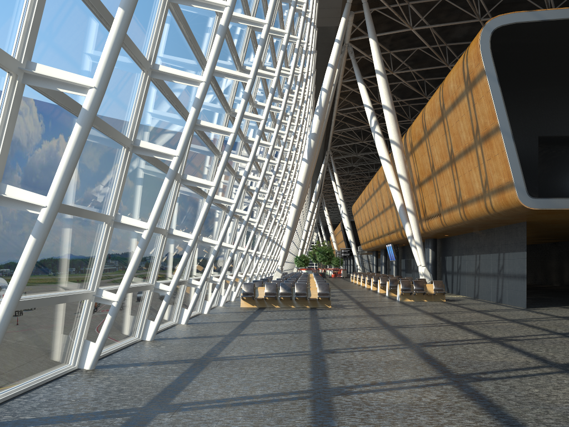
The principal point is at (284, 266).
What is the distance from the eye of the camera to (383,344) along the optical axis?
9.26 metres

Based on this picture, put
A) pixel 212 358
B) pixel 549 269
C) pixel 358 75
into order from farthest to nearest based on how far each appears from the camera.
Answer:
pixel 549 269, pixel 358 75, pixel 212 358

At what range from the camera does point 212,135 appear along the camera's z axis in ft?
38.0

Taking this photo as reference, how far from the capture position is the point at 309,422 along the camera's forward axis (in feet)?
15.4

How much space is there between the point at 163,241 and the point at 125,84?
3777mm

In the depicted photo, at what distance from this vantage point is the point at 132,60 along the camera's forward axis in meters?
6.57

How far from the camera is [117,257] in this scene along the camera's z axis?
7771 mm

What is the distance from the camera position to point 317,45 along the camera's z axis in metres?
28.0

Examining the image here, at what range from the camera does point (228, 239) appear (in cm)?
1727

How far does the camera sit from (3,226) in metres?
4.77

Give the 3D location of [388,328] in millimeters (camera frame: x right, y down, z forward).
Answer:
(2492, 1472, 11718)

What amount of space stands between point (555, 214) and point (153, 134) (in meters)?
12.4

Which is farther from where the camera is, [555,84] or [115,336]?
[555,84]

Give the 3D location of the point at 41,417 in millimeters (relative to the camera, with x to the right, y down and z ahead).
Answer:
(-2400, 1491, 4837)

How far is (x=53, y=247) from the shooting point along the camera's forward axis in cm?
578

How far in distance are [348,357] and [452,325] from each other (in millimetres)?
5319

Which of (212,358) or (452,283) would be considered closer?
(212,358)

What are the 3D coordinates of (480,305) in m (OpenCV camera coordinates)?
(7.36, 1.45, 18.35)

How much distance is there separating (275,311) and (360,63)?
28.3 meters

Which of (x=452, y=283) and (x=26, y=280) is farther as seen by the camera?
(x=452, y=283)

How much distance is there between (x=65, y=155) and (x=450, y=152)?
52.9ft

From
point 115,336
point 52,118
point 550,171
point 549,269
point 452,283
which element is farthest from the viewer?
point 549,269

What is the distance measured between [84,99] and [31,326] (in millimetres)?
2700
